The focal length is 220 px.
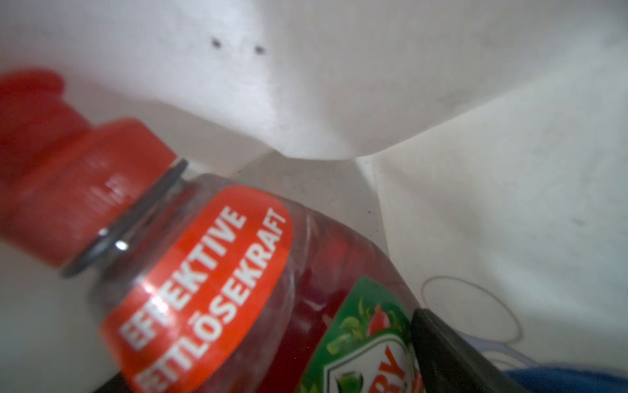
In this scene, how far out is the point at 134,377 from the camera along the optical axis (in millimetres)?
49

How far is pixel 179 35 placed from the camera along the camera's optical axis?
0.155 ft

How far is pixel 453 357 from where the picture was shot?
7.2cm

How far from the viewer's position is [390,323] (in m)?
0.082

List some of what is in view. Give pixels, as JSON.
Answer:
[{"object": "red dish soap bottle", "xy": [238, 272]}]

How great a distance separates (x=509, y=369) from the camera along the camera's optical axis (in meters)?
0.104

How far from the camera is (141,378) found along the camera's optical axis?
0.048m

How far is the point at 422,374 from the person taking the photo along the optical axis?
3.52 inches

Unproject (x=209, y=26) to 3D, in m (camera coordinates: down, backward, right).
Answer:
(-0.033, -0.046, -0.021)

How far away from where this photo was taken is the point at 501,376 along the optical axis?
0.198 feet
